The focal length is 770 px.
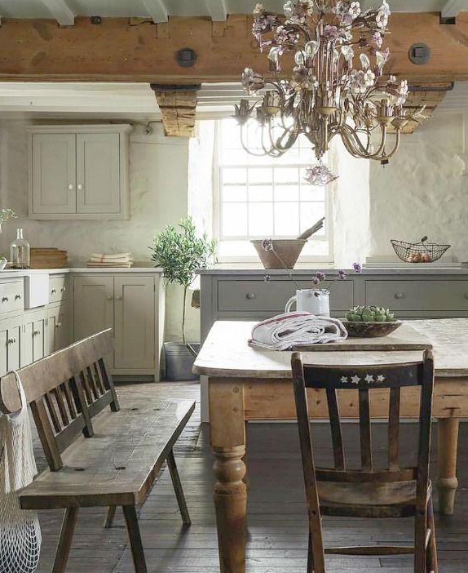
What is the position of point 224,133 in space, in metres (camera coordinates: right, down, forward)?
(-0.10, -1.65, 8.43)

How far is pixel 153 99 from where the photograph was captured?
23.6 ft

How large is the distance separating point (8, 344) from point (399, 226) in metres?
3.46

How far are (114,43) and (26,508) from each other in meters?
3.76

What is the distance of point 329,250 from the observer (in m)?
8.18

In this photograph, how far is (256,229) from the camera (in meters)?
8.40

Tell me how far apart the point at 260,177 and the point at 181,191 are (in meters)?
0.91

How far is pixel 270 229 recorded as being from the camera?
8375mm

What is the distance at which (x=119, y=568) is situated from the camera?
2954 mm

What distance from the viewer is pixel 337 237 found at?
7.93m

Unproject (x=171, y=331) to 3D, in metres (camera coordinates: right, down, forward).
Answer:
(-0.66, 0.48, 8.17)

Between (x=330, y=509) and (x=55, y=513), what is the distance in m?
1.82

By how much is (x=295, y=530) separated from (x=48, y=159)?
5.57 meters

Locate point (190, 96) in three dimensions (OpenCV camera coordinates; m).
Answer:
(-0.33, -1.41, 5.82)

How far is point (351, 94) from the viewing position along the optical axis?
3.23 metres

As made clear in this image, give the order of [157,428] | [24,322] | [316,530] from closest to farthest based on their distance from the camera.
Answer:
[316,530]
[157,428]
[24,322]

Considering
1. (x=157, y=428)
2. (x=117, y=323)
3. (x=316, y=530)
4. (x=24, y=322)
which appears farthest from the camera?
(x=117, y=323)

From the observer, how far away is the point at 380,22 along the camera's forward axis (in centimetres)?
309

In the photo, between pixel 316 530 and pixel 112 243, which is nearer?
pixel 316 530

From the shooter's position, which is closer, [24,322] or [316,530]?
[316,530]

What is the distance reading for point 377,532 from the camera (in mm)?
3339

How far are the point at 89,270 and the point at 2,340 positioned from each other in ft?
6.94
